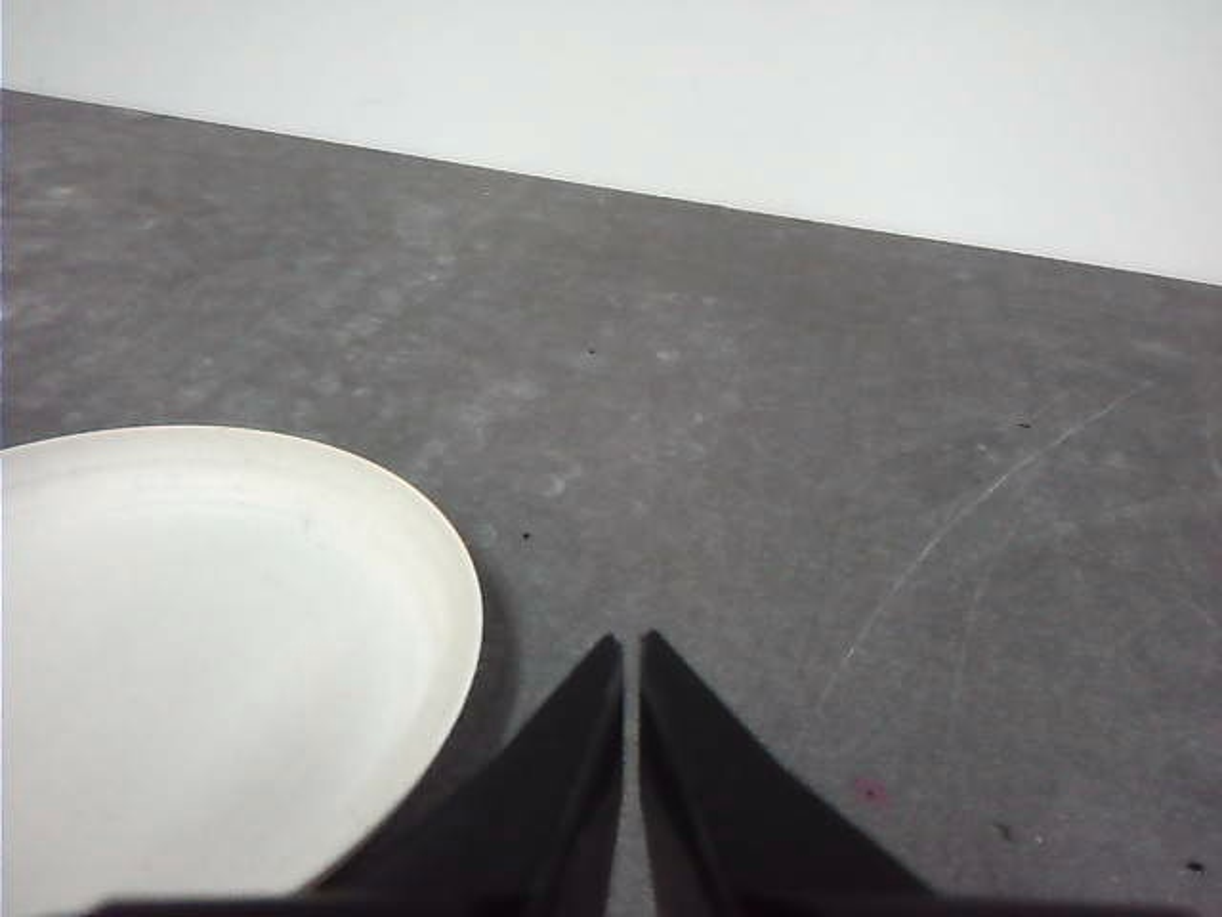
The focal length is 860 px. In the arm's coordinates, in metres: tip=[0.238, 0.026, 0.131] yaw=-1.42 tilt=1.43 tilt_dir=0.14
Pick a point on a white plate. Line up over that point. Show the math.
White plate: at (243, 619)
Going straight down, the gripper lands: below the image
Error right in the image ≈ -0.115 m
Error up in the image ≈ 0.120 m
Image right, in the arm's axes = (cos(yaw), sin(yaw)) = (cos(-1.42), sin(-1.42)) = (0.150, -0.989)
Image up, in the arm's axes = (-sin(yaw), cos(yaw)) = (0.989, 0.150)
Move = error right × image right + error up × image up = -0.115 × (0.150, -0.989) + 0.120 × (0.989, 0.150) = (0.101, 0.132) m
Goal = tip + move = (0.238, 0.026) + (0.101, 0.132) = (0.339, 0.158) m
Distance to move = √(0.101² + 0.132²) = 0.166 m
Lined up already (within 0.02 m)? 0.166 ≥ 0.02, so no
